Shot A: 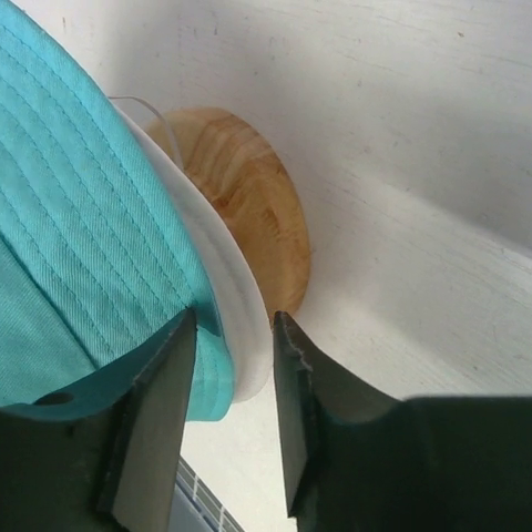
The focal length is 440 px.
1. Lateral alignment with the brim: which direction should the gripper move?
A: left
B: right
A: left
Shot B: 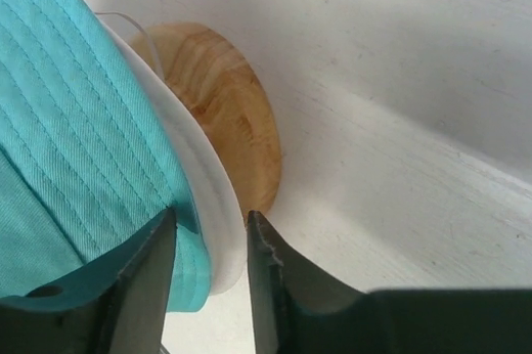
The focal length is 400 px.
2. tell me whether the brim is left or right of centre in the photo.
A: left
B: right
A: left
